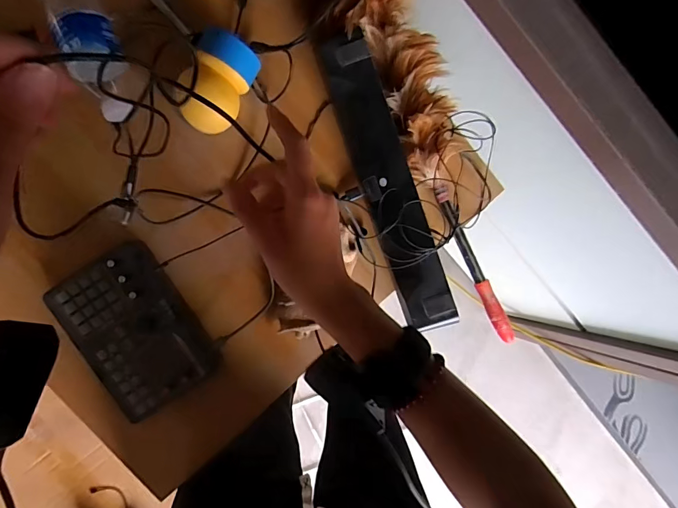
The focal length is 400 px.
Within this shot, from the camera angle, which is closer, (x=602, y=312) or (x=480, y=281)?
(x=480, y=281)

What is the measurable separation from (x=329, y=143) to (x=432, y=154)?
134mm

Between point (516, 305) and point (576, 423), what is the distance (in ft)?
2.011

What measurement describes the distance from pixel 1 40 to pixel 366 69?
382 mm

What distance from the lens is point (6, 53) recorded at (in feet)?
0.488

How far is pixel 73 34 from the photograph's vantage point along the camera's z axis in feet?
1.387

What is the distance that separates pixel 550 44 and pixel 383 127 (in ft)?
0.724

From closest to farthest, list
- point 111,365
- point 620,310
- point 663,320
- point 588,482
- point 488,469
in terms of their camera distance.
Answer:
1. point 488,469
2. point 111,365
3. point 663,320
4. point 620,310
5. point 588,482

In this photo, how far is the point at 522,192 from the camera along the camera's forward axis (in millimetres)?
855

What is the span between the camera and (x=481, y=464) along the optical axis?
0.268 m

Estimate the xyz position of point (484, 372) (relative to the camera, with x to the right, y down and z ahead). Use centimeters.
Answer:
(48.3, 39.4, 133.7)

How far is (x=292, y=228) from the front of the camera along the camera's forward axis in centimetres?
26.8

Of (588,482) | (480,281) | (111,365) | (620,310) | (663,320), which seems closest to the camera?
(111,365)

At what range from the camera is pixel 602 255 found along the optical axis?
727 mm

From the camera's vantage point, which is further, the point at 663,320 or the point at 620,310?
the point at 620,310

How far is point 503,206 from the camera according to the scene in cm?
92.3

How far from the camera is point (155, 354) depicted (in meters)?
0.451

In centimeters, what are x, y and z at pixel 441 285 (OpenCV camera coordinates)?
(12.3, 3.7, 48.2)

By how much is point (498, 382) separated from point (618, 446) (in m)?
0.463

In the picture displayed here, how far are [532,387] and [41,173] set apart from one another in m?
1.453

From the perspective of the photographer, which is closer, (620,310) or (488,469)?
(488,469)

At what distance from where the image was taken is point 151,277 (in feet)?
1.487

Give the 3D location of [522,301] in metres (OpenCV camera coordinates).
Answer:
(0.486, 0.126, 1.071)
